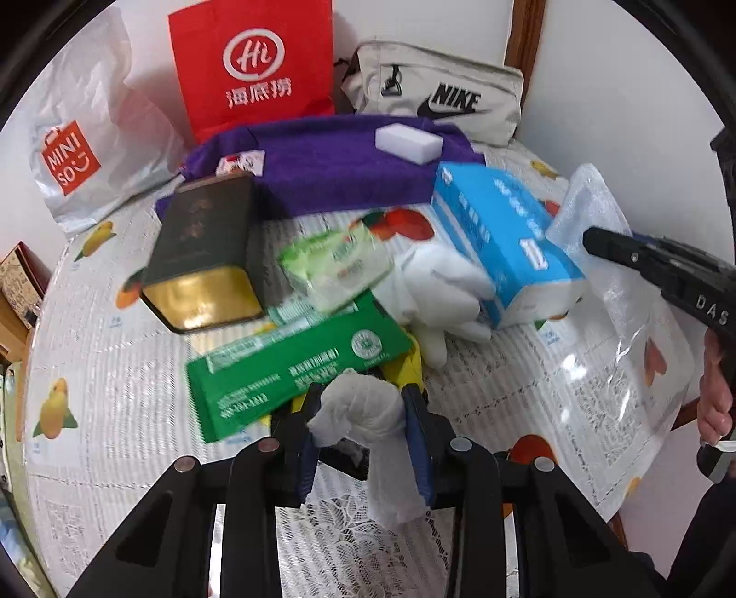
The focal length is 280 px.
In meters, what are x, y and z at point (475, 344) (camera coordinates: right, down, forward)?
(0.082, 0.018, 0.195)

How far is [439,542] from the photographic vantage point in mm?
124

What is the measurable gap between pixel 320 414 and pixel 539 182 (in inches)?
18.70

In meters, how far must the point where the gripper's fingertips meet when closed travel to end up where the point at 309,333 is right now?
0.049

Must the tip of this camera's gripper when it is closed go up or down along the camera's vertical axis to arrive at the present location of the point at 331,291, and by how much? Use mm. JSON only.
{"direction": "up", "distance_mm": 50}

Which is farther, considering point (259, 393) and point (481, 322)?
point (481, 322)

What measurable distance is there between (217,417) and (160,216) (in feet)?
0.694

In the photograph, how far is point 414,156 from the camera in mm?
315

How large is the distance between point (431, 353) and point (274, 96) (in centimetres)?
40.7

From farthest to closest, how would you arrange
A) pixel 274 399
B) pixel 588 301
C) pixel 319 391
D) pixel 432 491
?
pixel 588 301 > pixel 274 399 > pixel 319 391 > pixel 432 491

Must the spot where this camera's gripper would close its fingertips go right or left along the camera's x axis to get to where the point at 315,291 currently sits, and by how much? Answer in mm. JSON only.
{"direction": "left", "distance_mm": 26}

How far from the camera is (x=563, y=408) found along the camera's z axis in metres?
0.168

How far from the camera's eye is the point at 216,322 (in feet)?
0.621

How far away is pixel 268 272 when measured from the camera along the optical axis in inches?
8.81

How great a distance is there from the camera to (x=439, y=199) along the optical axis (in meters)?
0.256

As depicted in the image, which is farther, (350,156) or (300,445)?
(350,156)

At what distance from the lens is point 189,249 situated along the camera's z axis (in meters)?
0.151

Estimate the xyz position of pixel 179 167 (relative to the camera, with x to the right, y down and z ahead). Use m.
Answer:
(-0.278, -0.230, 0.314)

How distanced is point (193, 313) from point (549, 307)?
26.9cm

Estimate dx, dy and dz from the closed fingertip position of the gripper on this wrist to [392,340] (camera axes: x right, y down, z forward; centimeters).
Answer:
(1.6, -2.3, 2.8)

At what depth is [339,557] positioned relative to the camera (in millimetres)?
118

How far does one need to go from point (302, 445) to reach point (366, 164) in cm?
33.5

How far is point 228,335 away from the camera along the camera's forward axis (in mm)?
192

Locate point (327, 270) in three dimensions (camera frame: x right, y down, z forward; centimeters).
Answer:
(-1.9, -2.6, 14.9)

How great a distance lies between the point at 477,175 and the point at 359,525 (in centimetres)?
28.9

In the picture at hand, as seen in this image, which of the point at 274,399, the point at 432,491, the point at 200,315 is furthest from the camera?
the point at 200,315
